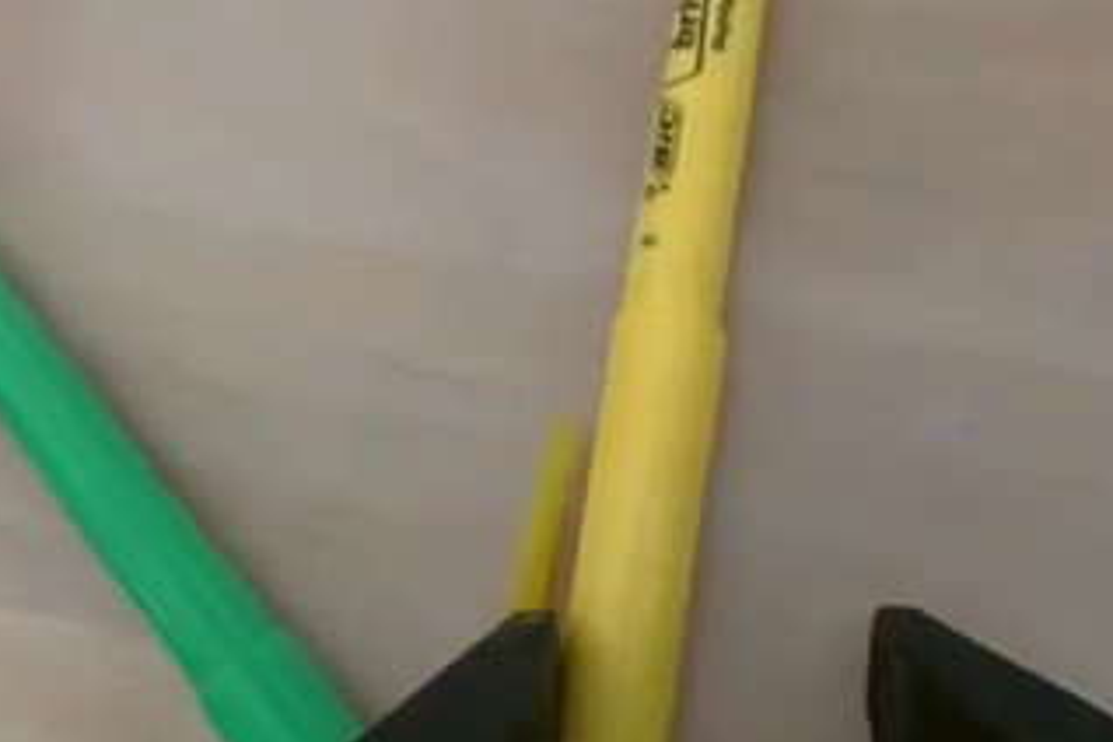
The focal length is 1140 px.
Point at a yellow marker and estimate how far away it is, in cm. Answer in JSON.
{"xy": [652, 425], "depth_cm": 11.1}
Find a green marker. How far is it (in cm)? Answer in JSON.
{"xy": [99, 481], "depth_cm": 11.4}
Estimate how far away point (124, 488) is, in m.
0.12
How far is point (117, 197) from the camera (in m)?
0.13
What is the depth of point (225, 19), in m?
0.14
